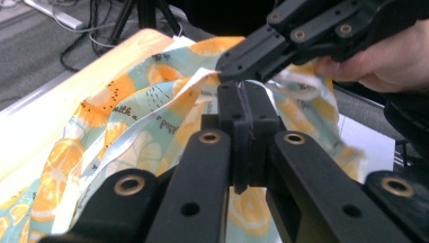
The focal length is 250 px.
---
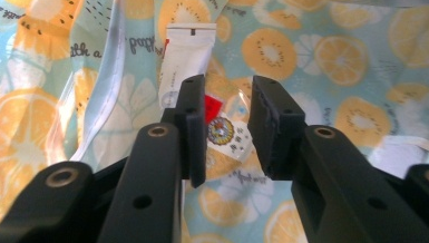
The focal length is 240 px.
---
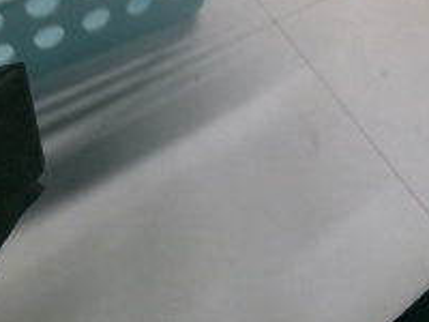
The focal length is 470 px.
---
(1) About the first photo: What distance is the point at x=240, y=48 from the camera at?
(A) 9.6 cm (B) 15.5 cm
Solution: (B) 15.5 cm
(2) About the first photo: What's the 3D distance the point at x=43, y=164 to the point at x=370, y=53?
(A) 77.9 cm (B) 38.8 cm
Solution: (B) 38.8 cm
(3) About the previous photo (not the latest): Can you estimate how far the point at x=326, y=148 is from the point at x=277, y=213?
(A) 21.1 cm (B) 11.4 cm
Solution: (B) 11.4 cm
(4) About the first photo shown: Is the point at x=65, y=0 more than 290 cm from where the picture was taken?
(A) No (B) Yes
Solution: (A) No
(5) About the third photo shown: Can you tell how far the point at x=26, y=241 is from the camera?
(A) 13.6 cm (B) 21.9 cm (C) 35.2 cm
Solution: (A) 13.6 cm
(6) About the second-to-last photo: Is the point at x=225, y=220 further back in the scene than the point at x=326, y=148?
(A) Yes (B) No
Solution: (A) Yes
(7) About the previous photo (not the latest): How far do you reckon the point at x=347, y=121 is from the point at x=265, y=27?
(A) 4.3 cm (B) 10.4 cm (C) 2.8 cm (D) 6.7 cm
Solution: (B) 10.4 cm
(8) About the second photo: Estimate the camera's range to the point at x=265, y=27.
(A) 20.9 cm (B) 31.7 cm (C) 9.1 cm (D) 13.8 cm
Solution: (A) 20.9 cm
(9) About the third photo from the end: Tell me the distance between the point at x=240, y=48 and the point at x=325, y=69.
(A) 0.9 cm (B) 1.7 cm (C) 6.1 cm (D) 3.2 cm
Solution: (C) 6.1 cm
